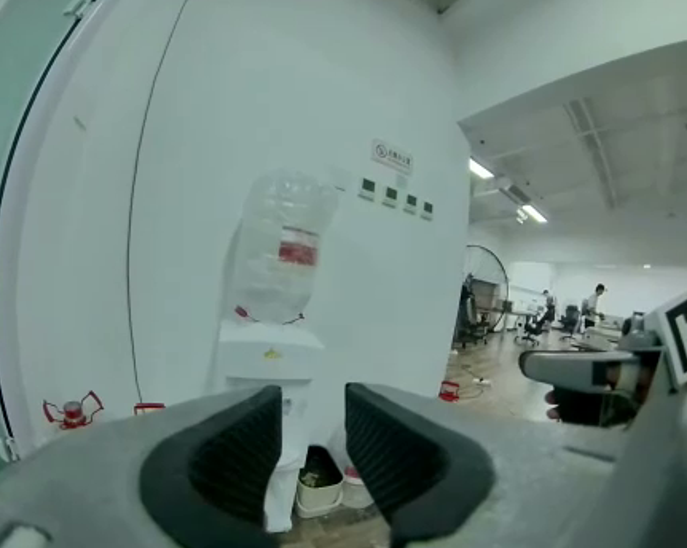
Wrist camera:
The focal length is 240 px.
<question>How far away from the viewer does point (166, 107) sit? Measure in m. Number only.</question>
<answer>0.653</answer>
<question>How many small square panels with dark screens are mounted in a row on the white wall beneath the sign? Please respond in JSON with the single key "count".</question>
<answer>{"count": 4}</answer>
<question>At what distance from the camera does the dispenser seen at (273, 362) appear? Measure in m. Number only.</question>
<answer>0.616</answer>
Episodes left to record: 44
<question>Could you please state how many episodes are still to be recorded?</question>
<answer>There are 44 episodes left to record.</answer>
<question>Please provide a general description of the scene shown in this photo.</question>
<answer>The photo shows an indoor space in which a white water dispenser topped with a large clear bottle stands against a white wall. Black, ridged gripper jaws extend into the foreground, and a bin sits on the floor beside the dispenser. To the right, the view opens onto a bright room with chairs, ceiling lights and people in the distance.</answer>
<question>Which has more distance from the camera: point (459, 82) or point (177, 234)?</question>
<answer>point (459, 82)</answer>
<question>How far into the scene is point (219, 287), counting from the camera? Measure in m. Number only.</question>
<answer>0.796</answer>
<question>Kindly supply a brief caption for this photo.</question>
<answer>Gripper facing a water dispenser indoors</answer>
